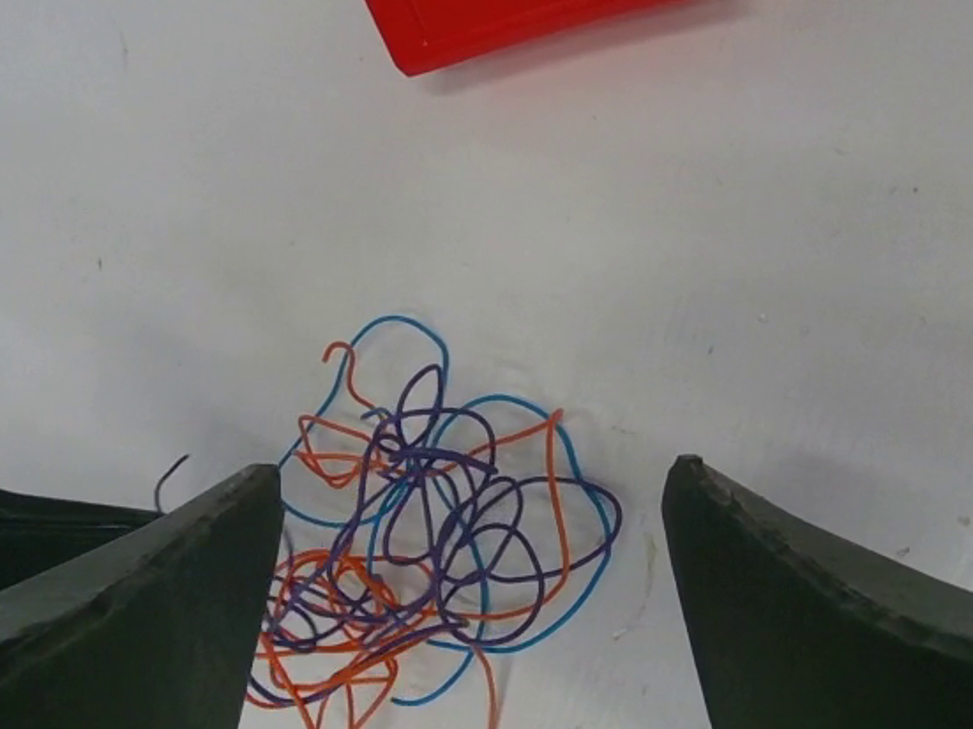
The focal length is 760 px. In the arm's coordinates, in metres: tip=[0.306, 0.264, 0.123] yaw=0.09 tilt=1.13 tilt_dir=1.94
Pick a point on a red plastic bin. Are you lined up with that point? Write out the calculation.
Red plastic bin: at (460, 6)
Going straight down, the gripper lands at: (641, 483)
Gap right in the picture ≈ -0.043 m
Gap up in the picture ≈ 0.158 m
Picture right, in the arm's axes = (cos(yaw), sin(yaw)) = (cos(0.09), sin(0.09)) = (0.996, 0.090)
Picture up, in the arm's axes = (-sin(yaw), cos(yaw)) = (-0.090, 0.996)
Move = gap right * picture right + gap up * picture up = -0.043 * (0.996, 0.090) + 0.158 * (-0.090, 0.996) = (-0.057, 0.153) m
New position = tip + move = (0.306, 0.264) + (-0.057, 0.153) = (0.249, 0.417) m
Distance to move = sqrt((-0.057)^2 + 0.153^2) = 0.163 m
Lined up (within 0.02 m)? 0.163 >= 0.02, so no
